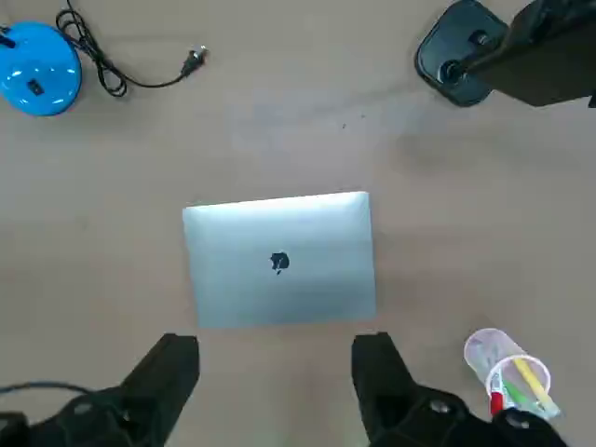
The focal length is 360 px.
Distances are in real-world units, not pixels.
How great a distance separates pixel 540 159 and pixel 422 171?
183 mm

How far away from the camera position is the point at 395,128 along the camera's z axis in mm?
560

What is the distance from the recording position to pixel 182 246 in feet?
1.993

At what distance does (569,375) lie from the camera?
1.999 feet

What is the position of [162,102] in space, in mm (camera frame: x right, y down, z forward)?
(-221, -199, 571)

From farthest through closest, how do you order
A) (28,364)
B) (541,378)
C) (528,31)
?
(28,364), (541,378), (528,31)

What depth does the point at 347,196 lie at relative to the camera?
57.0cm

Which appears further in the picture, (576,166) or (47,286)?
(47,286)

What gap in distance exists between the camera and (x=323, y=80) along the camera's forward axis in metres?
0.554

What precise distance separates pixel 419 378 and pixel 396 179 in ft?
1.146

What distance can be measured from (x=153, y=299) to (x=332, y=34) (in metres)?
0.524

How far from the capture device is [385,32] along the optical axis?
53.8 centimetres

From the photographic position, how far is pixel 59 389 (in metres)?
0.663

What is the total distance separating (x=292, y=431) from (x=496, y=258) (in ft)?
1.535

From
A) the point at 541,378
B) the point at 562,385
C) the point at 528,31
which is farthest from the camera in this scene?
the point at 562,385

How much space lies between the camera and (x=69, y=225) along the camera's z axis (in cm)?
61.2

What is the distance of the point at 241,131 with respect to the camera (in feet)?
1.879

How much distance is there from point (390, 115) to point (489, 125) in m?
0.152

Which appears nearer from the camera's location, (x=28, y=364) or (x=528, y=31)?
(x=528, y=31)

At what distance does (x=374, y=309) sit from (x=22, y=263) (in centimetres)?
61.7

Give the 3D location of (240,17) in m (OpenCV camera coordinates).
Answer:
(-0.092, -0.320, 0.545)

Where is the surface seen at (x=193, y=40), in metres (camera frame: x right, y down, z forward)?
(-0.167, -0.289, 0.553)
